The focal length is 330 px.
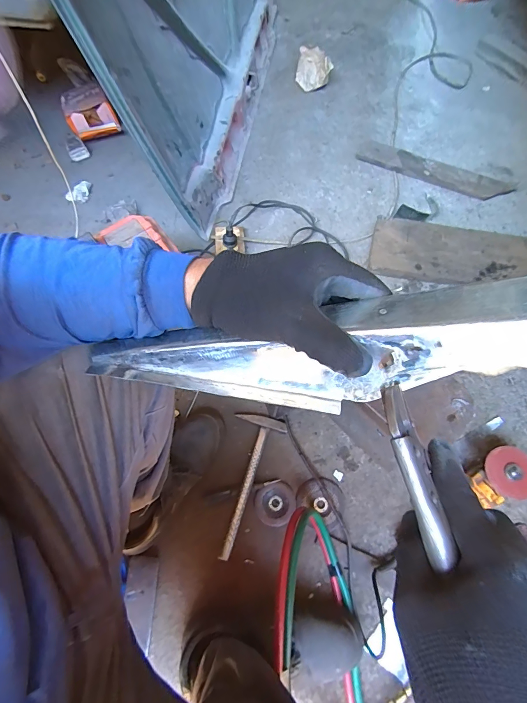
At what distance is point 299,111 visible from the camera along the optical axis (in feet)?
3.79

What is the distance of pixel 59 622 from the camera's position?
265 millimetres

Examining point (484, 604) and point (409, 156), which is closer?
point (484, 604)

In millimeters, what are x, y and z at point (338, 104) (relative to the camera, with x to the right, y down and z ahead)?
(264, -865, 1150)

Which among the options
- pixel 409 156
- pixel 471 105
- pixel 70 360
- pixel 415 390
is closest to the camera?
pixel 70 360

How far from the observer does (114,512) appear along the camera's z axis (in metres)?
0.36

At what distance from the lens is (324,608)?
23.66 inches

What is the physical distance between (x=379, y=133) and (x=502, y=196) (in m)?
0.43

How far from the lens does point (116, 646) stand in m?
0.32

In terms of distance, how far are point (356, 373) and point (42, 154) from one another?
1422 millimetres

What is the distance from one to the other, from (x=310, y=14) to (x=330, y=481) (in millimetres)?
1787

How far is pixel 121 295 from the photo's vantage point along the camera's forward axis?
0.846ft

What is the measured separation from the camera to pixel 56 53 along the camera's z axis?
1.18m

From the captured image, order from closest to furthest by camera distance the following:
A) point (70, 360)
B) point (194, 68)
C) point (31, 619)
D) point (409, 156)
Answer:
point (31, 619), point (70, 360), point (194, 68), point (409, 156)

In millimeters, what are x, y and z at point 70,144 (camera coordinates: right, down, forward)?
(-658, -707, 1122)

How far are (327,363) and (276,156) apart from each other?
1.07 meters

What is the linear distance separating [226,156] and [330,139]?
35.3 centimetres

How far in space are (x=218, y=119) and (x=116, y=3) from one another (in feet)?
1.28

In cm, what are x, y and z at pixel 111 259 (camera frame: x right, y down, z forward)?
(-12.3, -7.4, 26.6)

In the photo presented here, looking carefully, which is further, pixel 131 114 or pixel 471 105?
pixel 471 105

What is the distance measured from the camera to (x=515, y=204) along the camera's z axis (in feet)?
3.03

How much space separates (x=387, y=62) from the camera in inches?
48.02

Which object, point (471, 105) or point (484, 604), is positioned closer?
point (484, 604)
